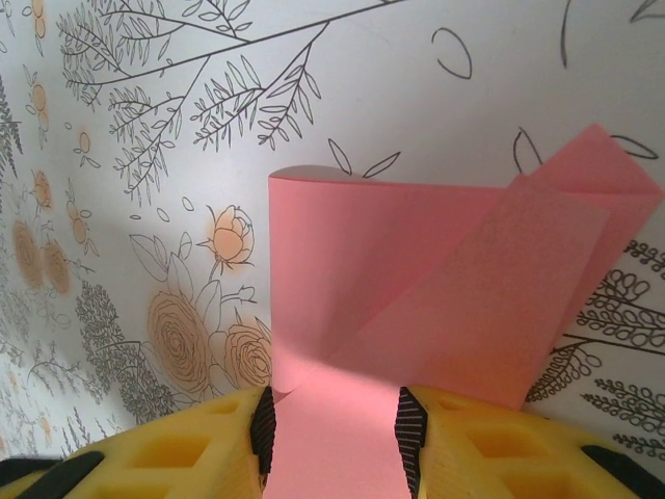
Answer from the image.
Query: what is distance of the paper plane at column 416, row 281 to the camera
Use centimeters. Use a full sentence.
Result: From the viewpoint of this photo, the paper plane at column 416, row 281 is 8.4 cm away.
Query: Compare point column 531, row 140 with point column 181, row 107: which one is closer to the camera? Use a full sentence.
Result: In the depth comparison of point column 531, row 140 and point column 181, row 107, the closer one is point column 531, row 140.
Query: i need the depth for point column 605, row 122
Use centimeters. Use a full sentence.
Result: The estimated depth of point column 605, row 122 from the camera is 6.1 cm.
Query: Point column 481, row 186 nearer to the lens than point column 312, row 456?
Result: yes
Query: Do you think point column 214, row 297 or point column 565, row 287 is closer to the camera? Use a full sentence.
Result: The nearer to the camera, of point column 214, row 297 and point column 565, row 287, is point column 565, row 287.
